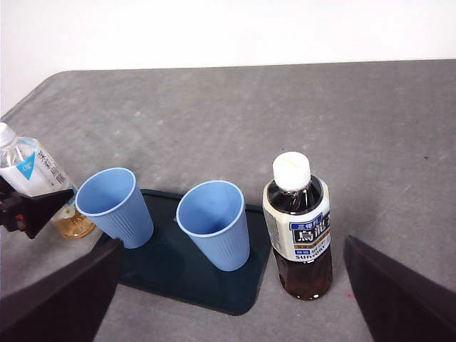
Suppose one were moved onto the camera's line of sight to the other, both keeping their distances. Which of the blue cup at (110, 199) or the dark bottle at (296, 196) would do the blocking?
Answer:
the dark bottle
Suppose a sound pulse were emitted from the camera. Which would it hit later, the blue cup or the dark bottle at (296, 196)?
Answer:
the blue cup
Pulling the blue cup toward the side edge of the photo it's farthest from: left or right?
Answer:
right
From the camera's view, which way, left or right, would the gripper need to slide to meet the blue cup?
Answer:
left
